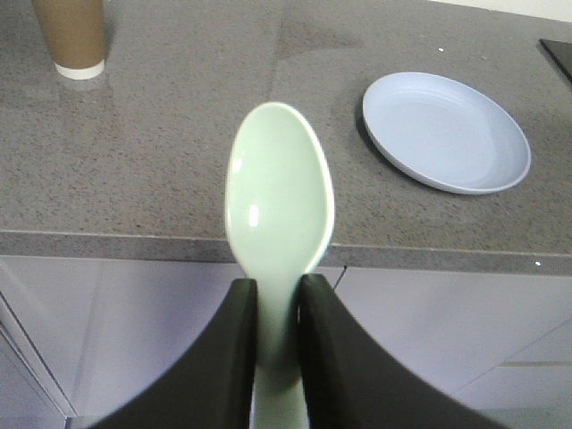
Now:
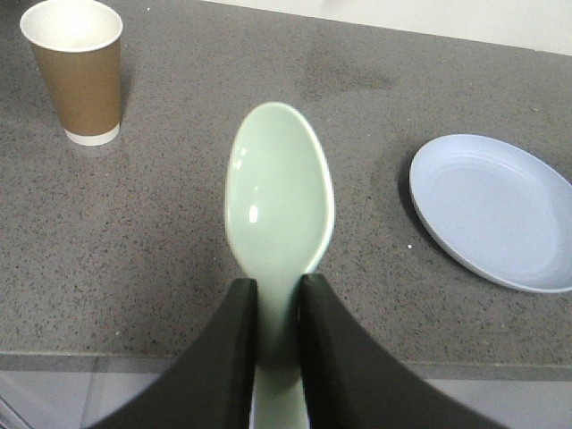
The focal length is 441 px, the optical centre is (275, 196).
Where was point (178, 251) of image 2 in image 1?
[158, 161]
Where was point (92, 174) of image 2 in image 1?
[81, 101]
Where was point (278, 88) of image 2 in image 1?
[249, 37]
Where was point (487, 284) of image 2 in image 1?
[428, 191]
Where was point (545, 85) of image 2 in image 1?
[495, 38]
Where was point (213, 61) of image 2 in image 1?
[189, 13]
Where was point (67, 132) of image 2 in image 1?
[57, 66]
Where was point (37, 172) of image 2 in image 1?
[33, 98]
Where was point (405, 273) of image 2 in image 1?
[357, 181]
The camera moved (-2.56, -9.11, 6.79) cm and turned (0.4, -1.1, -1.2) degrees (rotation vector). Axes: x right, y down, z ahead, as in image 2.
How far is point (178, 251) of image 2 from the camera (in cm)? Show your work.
In image 1: (158, 161)
Lens distortion: small
Without the rotation = (158, 161) rotated by (-0.4, 1.1, 1.2) degrees = (168, 162)
Parallax in y = 162 − 251 = -89 px
Pixels from centre = 162 − 196 = -34 px
Depth = (focal length × move down − pixels from centre × move ahead) ÷ parallax = (441 × (-9.11) − (-34) × 6.79) ÷ (-89) = (-4017.51 − (-230.86)) ÷ (-89) = -3786.65 ÷ (-89) = 42.5 cm
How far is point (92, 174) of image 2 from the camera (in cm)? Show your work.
In image 1: (81, 101)
Lens distortion: small
Without the rotation = (81, 101) rotated by (-0.4, 1.1, 1.2) degrees = (93, 101)
Parallax in y = 101 − 174 = -73 px
Pixels from centre = 101 − 196 = -95 px
Depth = (focal length × move down − pixels from centre × move ahead) ÷ parallax = (441 × (-9.11) − (-95) × 6.79) ÷ (-73) = (-4017.51 − (-645.05)) ÷ (-73) = -3372.46 ÷ (-73) = 46.2 cm
